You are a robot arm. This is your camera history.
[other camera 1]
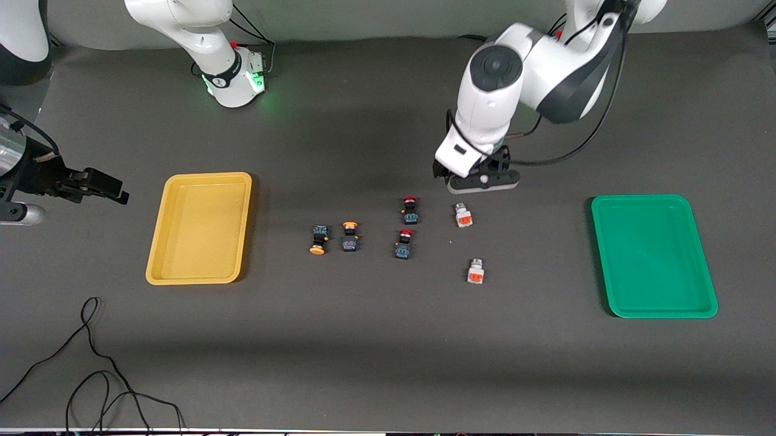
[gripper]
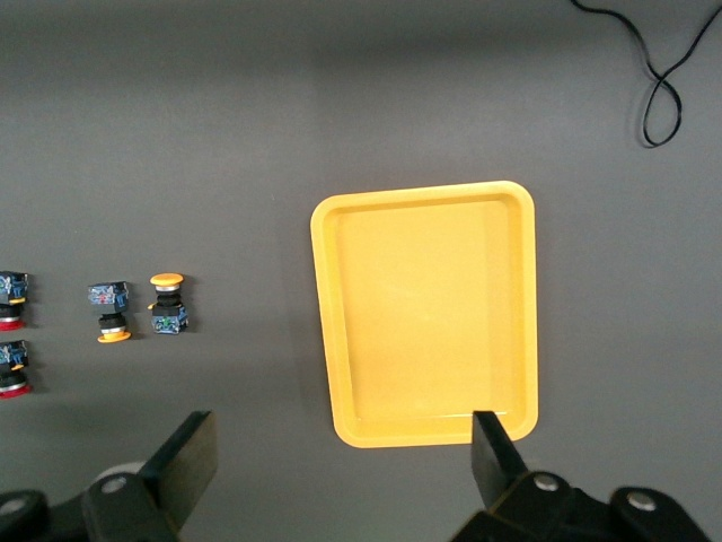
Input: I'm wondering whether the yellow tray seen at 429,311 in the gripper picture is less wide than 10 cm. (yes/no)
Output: No
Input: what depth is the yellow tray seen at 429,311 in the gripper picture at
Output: 56.7 cm
